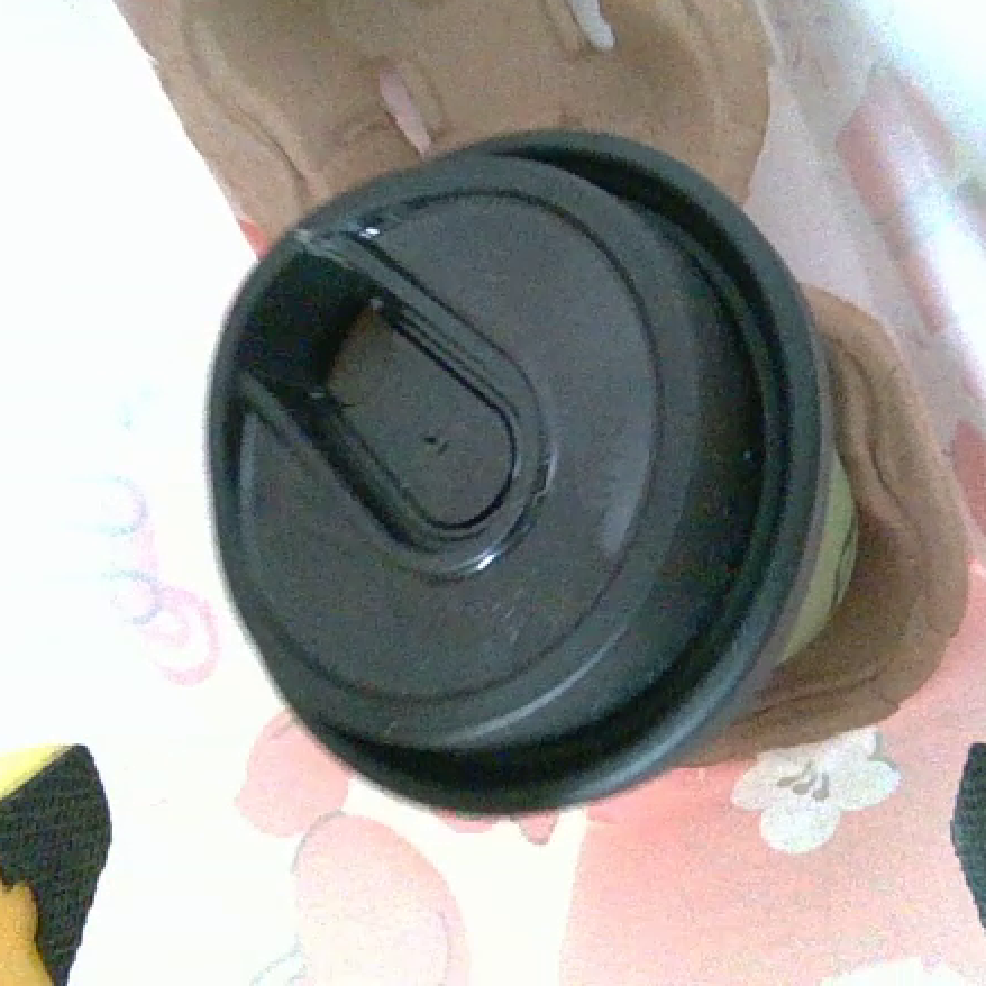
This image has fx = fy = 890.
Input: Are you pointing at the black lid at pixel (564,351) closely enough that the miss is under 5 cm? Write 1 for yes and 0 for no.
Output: 1
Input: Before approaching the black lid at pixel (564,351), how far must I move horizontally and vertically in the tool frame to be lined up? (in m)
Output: 0.004 right and 0.038 up
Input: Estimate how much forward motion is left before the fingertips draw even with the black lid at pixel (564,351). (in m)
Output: 0.030
